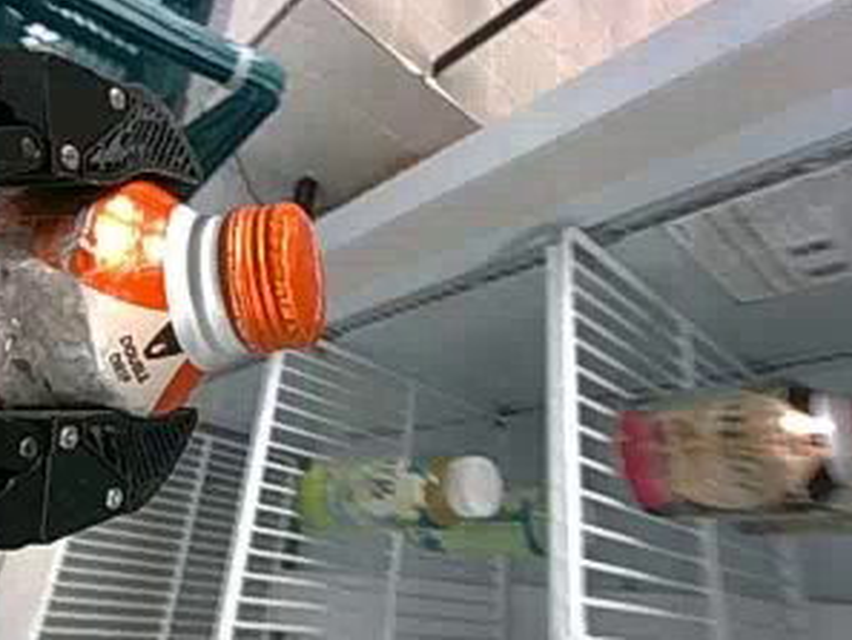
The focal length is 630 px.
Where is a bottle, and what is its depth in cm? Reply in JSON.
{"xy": [385, 495], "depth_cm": 44.7}
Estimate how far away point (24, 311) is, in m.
0.139
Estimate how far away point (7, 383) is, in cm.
14.0
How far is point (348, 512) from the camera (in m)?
0.477
